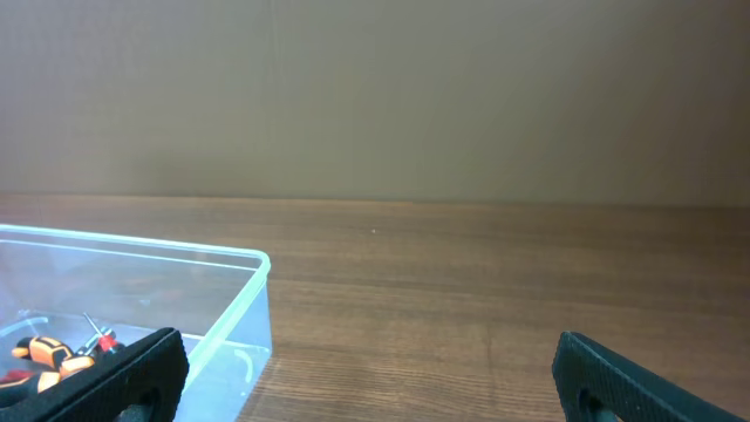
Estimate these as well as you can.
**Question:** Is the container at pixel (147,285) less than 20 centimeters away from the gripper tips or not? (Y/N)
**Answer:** N

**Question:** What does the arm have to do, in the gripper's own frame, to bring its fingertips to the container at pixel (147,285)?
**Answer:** left: 22.0 centimeters, then down: 14.8 centimeters, then forward: 23.0 centimeters

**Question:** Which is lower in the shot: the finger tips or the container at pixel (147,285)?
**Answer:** the finger tips

